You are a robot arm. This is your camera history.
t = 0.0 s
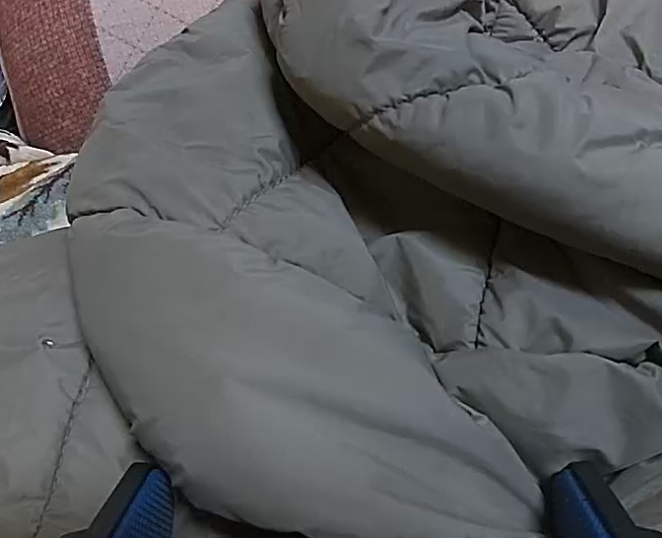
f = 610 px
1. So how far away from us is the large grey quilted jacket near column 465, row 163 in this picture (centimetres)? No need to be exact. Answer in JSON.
{"answer_cm": 12}
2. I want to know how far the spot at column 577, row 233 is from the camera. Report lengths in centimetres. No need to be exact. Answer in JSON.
{"answer_cm": 11}
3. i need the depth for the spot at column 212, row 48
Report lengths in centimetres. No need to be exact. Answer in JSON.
{"answer_cm": 15}
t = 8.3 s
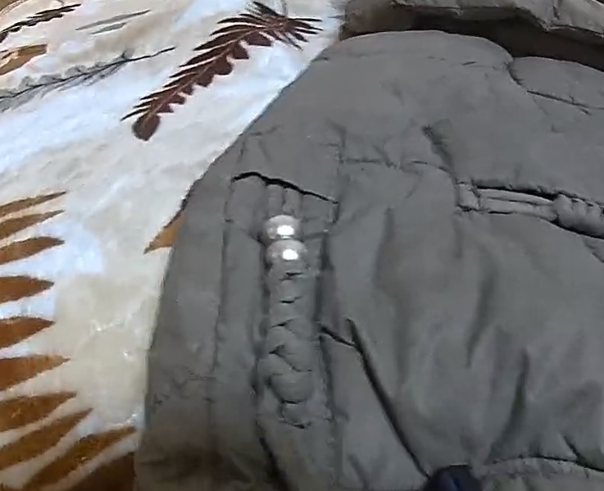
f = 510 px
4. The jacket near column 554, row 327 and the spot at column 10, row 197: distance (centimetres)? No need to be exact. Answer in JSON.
{"answer_cm": 22}
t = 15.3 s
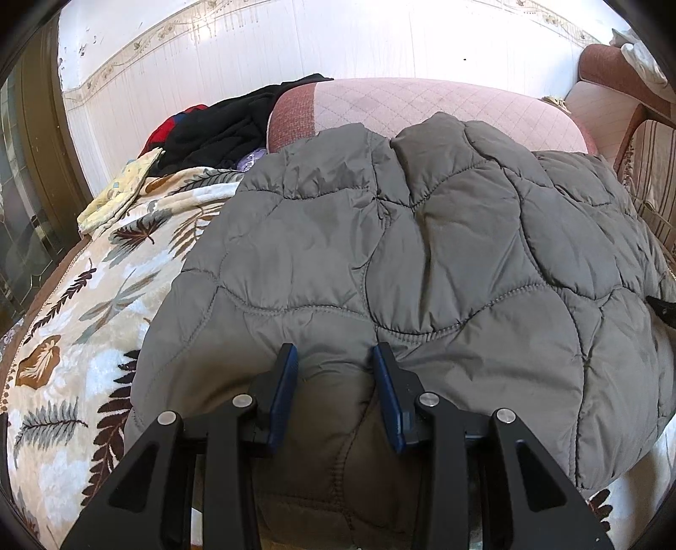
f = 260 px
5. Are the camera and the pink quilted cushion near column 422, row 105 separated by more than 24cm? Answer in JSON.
{"answer": true}
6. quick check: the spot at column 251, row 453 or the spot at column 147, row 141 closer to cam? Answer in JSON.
{"answer": "spot at column 251, row 453"}
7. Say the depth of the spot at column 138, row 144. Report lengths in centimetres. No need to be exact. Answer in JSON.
{"answer_cm": 62}
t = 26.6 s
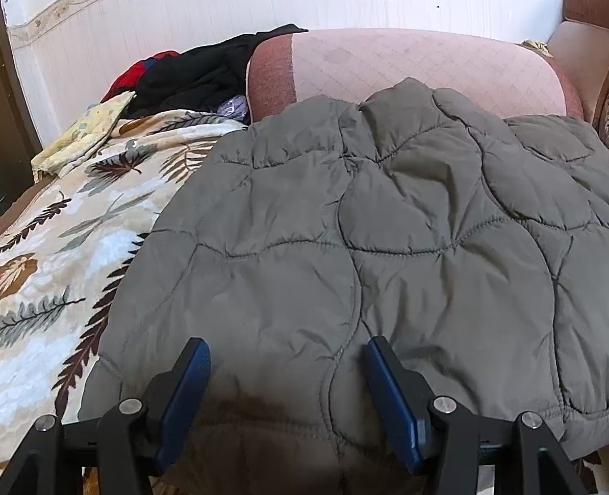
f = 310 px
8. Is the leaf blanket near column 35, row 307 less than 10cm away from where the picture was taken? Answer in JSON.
{"answer": false}
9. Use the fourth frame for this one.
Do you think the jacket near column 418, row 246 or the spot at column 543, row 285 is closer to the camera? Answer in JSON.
{"answer": "spot at column 543, row 285"}
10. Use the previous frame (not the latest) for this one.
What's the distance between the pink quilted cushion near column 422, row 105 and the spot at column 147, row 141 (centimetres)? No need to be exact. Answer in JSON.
{"answer_cm": 75}
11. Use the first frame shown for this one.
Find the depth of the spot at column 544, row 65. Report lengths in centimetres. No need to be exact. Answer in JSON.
{"answer_cm": 13}
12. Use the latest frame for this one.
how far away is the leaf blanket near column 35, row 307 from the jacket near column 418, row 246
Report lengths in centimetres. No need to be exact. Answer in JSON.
{"answer_cm": 37}
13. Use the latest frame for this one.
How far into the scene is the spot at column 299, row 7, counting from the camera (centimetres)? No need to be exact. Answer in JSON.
{"answer_cm": 66}
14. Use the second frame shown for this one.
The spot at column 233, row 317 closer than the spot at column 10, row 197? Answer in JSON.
{"answer": true}
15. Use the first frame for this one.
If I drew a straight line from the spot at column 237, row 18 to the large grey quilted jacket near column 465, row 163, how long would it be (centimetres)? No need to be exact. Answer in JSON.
{"answer_cm": 8}
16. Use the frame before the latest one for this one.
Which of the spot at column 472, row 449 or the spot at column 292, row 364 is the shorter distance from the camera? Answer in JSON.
{"answer": "spot at column 472, row 449"}
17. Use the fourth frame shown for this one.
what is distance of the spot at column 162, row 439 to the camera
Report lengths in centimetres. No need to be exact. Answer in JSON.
{"answer_cm": 6}
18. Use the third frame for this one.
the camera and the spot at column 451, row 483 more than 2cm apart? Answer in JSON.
{"answer": true}
